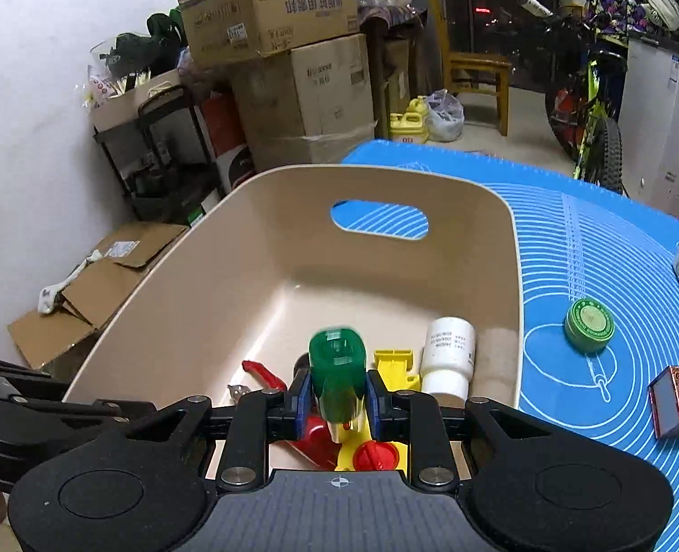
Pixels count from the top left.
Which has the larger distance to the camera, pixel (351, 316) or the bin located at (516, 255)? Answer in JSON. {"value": "pixel (351, 316)"}
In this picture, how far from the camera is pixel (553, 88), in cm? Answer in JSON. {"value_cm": 127.7}
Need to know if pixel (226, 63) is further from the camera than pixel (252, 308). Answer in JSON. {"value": true}
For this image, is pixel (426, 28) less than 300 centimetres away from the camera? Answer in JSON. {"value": true}
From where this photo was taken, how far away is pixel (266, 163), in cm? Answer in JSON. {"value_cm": 102.0}
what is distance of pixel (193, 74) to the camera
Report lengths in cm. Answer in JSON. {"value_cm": 78.8}
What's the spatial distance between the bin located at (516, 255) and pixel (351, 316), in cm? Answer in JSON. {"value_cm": 16.6}
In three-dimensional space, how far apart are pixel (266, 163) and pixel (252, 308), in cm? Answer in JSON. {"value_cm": 84.6}
